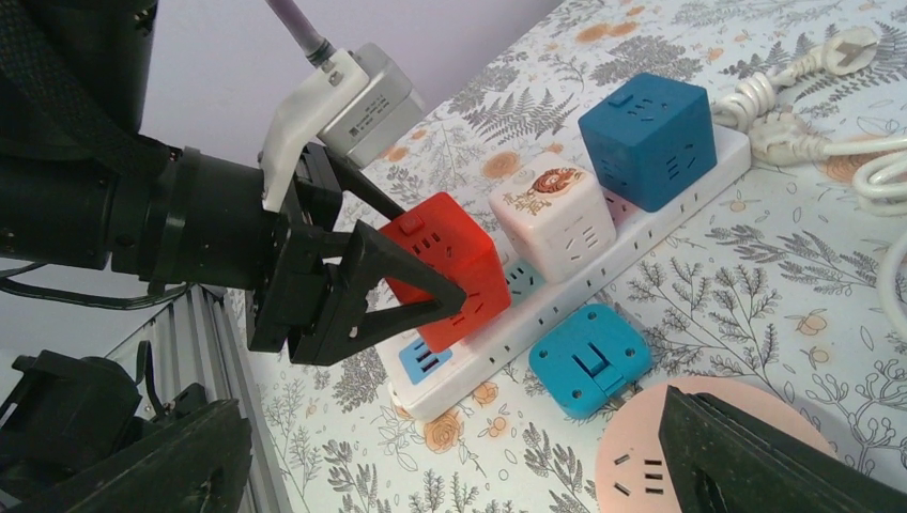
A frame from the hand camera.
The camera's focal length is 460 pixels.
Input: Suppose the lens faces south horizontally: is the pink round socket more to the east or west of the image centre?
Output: west
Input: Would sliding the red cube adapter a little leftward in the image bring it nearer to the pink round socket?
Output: no
